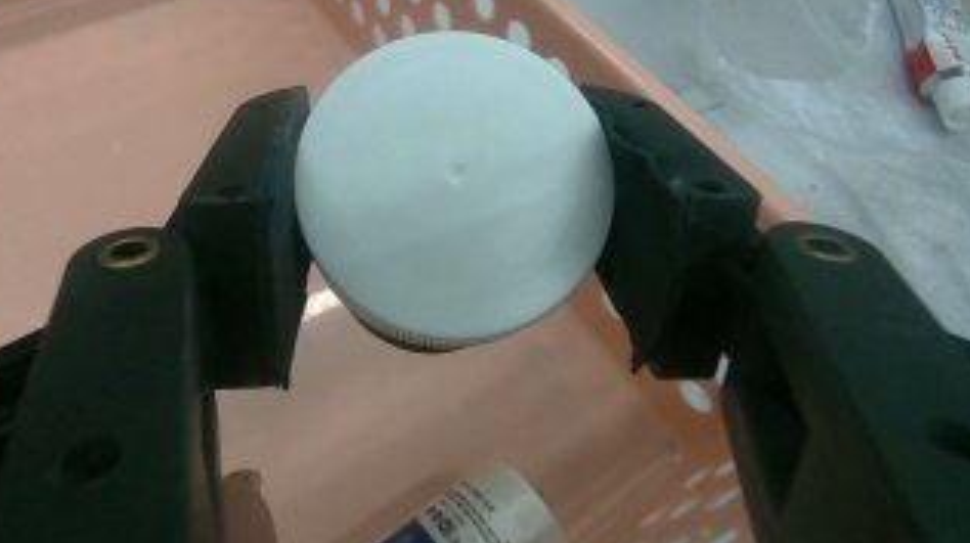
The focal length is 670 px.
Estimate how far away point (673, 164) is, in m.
0.072
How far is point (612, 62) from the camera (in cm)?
14.9
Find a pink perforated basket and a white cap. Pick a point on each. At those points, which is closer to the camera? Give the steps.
Pink perforated basket: pixel (26, 26), depth ≈ 25.2 cm
White cap: pixel (455, 194), depth ≈ 7.7 cm
Comparison: 7.7 < 25.2
Closer to the camera: white cap
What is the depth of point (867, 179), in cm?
24.1
